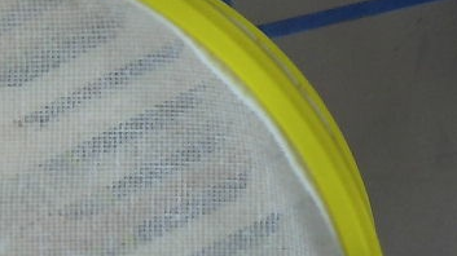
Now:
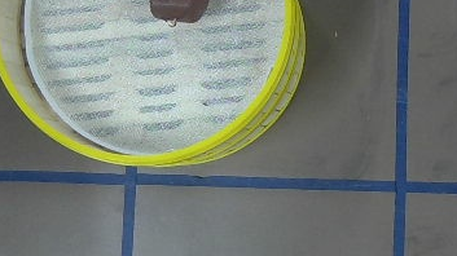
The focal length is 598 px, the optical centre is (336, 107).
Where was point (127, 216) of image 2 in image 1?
out of view
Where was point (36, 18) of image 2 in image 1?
out of view
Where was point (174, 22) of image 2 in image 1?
out of view
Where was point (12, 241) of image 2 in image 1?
out of view
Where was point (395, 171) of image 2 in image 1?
out of view
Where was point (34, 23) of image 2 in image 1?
out of view
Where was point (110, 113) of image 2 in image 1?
out of view
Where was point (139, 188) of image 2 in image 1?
out of view
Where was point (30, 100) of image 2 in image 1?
out of view
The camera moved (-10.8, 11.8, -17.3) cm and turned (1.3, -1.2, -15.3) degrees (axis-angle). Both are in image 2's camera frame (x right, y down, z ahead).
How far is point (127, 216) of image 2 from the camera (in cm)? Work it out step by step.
Match in image 1: out of view, so can't triangulate
Depth by eye ≈ 54.0 cm
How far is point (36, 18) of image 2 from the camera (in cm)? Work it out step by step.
Match in image 1: out of view, so can't triangulate
Depth by eye ≈ 45.6 cm
